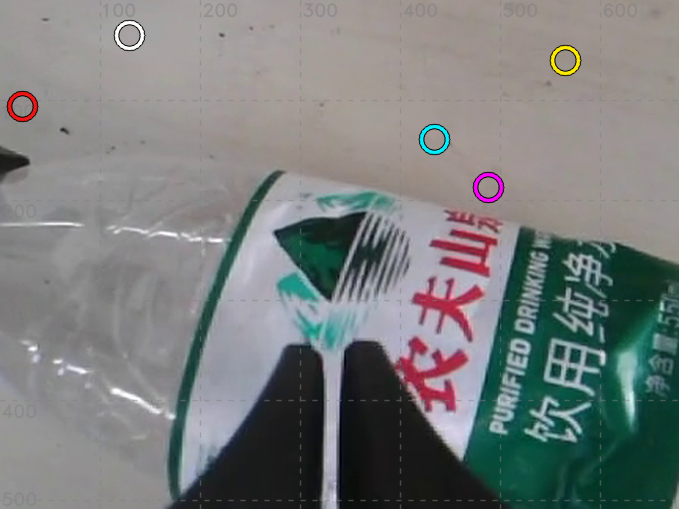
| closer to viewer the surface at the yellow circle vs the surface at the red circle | surface at the yellow circle |
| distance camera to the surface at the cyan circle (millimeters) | 201 |
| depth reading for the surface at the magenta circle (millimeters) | 195 |
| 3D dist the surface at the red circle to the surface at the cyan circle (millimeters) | 129 |
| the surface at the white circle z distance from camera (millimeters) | 231 |
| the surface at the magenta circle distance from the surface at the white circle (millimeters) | 118 |
